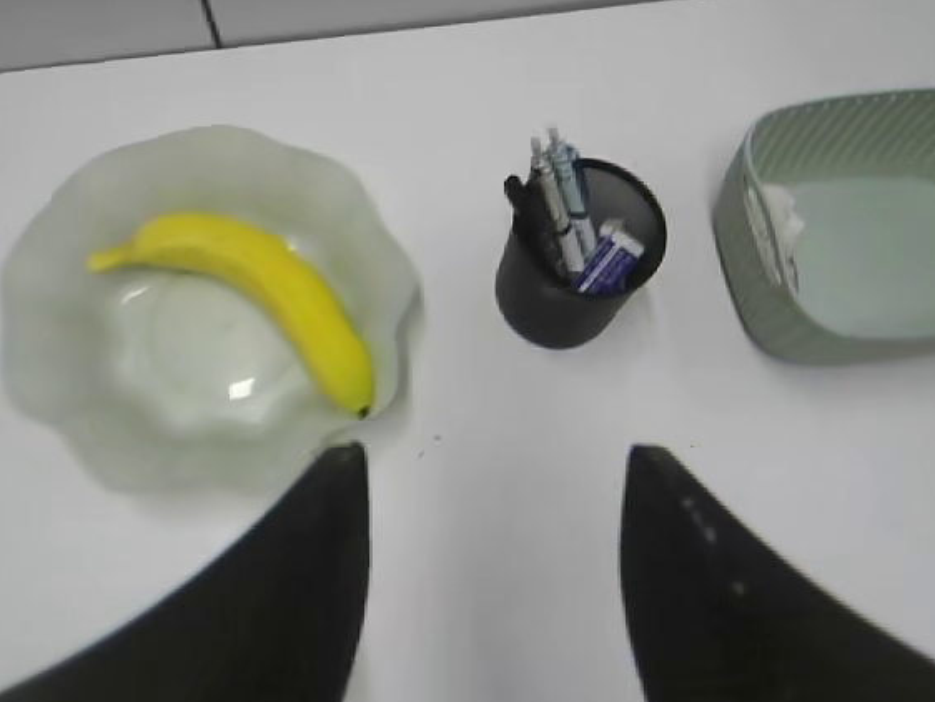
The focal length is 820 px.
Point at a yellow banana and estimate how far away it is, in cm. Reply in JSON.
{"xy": [262, 290], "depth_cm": 46.9}
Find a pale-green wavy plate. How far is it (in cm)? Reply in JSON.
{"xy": [64, 396], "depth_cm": 43.8}
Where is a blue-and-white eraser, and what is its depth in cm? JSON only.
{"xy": [609, 260], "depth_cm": 44.6}
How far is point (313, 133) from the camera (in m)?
0.549
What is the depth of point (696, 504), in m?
0.098
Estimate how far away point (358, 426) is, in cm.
48.4
